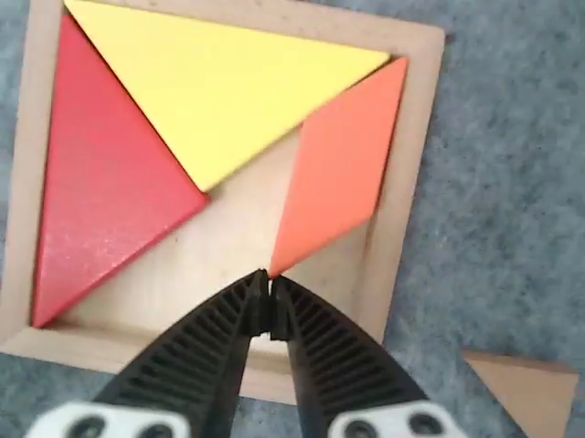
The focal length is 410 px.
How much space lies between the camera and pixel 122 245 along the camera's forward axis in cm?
12.6

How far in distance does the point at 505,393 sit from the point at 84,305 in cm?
14.0

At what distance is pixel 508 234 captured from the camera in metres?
0.136

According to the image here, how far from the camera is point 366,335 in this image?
97 mm

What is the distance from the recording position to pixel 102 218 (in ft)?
0.413

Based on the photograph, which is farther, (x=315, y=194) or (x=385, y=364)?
(x=315, y=194)

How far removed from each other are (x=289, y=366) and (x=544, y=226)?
96 mm

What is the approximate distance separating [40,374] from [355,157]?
130mm

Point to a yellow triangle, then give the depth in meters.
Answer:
(218, 92), 0.123 meters

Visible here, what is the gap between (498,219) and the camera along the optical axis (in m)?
0.136

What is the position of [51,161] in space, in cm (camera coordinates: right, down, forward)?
(-7.5, -1.7, 12.4)

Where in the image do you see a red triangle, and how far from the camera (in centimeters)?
(101, 200), 12.5 centimeters

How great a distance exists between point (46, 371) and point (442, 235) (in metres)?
0.143

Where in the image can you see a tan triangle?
(525,392)

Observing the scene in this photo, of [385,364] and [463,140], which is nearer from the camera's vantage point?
[385,364]

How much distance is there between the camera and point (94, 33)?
121 mm

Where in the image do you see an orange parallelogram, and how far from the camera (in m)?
(338, 172), 0.125 m

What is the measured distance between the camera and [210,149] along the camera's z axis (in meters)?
0.124

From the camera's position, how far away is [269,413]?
0.469 ft

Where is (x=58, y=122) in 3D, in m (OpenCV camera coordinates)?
(-0.072, -0.029, 0.123)
